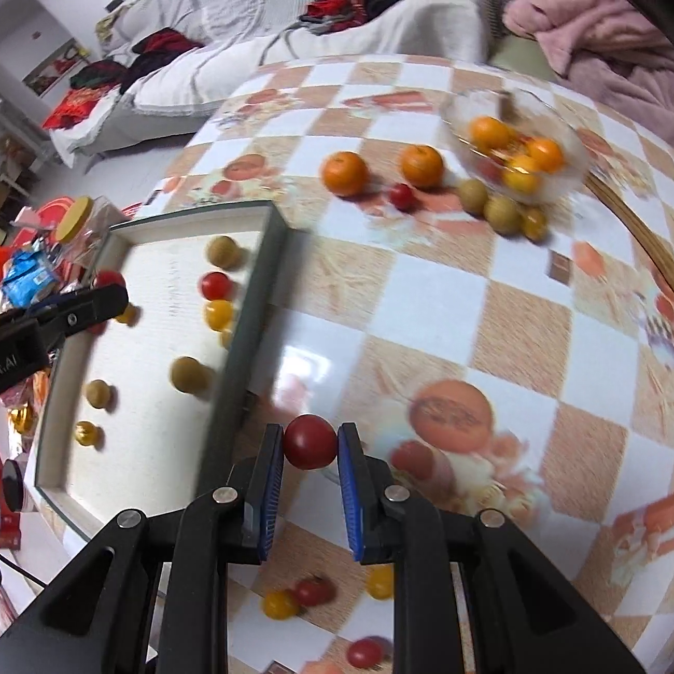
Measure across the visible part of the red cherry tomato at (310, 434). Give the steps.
True size ≈ 2.1 cm
Edges: (310, 415), (310, 469)
Apparent size = 469 − 415 = 54 px
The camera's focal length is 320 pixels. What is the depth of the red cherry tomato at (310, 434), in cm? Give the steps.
Distance from the camera = focal length × true size ÷ apparent size = 320 × 2.1 ÷ 54 = 12.4 cm
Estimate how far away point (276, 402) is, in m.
0.204
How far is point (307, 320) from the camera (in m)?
0.214
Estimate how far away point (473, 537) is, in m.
0.063
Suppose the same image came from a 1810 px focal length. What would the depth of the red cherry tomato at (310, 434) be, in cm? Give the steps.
Distance from the camera = focal length × true size ÷ apparent size = 1810 × 2.1 ÷ 54 = 70.4 cm
